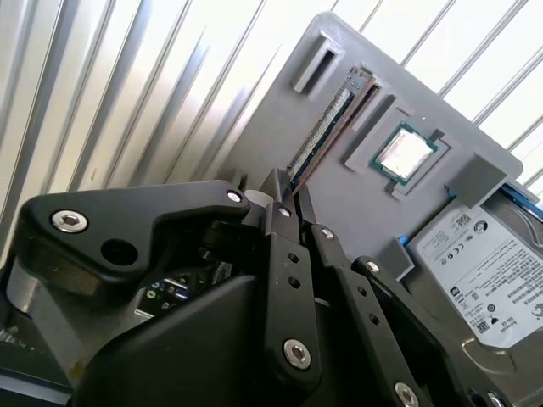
distance camera pixel (41, 203)
6.6 centimeters
Is it pixel (465, 37) or pixel (416, 387) that's farther from the camera?
pixel (465, 37)
So how far away from us is pixel (525, 74) in this picture?
23.5 centimeters
what depth is pixel (539, 138) at
25.9 centimeters
Need to know the nearer one: pixel (505, 375) or pixel (435, 127).
pixel (505, 375)
dist pixel (465, 37) to pixel (525, 74)?
5.5 centimeters
